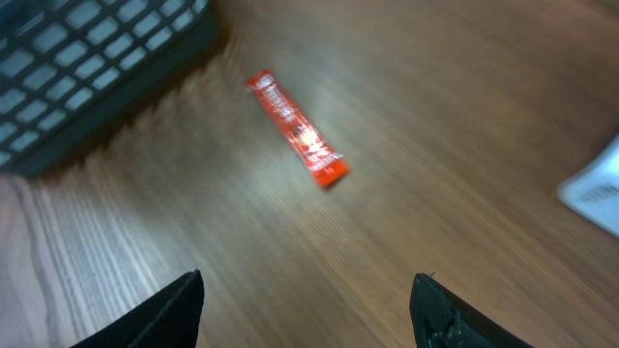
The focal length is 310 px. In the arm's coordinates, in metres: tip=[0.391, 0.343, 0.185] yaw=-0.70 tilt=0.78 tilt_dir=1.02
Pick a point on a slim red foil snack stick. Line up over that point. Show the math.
Slim red foil snack stick: at (323, 160)
Spot straight below the gripper: (339, 286)
Offset right in the picture: about -0.013 m
Offset up in the picture: about 0.117 m
Picture right, in the arm's axes = (cos(yaw), sin(yaw)) = (cos(-0.70), sin(-0.70)) = (0.765, -0.644)
Picture up, in the arm's axes = (-sin(yaw), cos(yaw)) = (0.644, 0.765)
Move = offset right * picture right + offset up * picture up = -0.013 * (0.765, -0.644) + 0.117 * (0.644, 0.765) = (0.065, 0.098) m
Target = tip + move = (0.391, 0.343) + (0.065, 0.098) = (0.456, 0.441) m
Distance to move = sqrt(0.065^2 + 0.098^2) = 0.118 m
Already lined up (within 0.02 m)? 0.118 >= 0.02, so no
